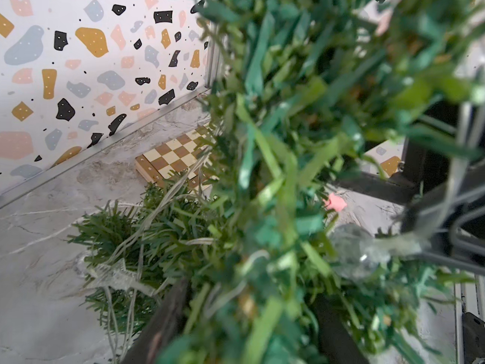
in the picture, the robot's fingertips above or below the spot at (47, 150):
below
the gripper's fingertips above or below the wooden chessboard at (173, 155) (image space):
below
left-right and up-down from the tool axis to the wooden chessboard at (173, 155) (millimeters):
left 149, then down 153
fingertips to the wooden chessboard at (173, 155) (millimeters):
438
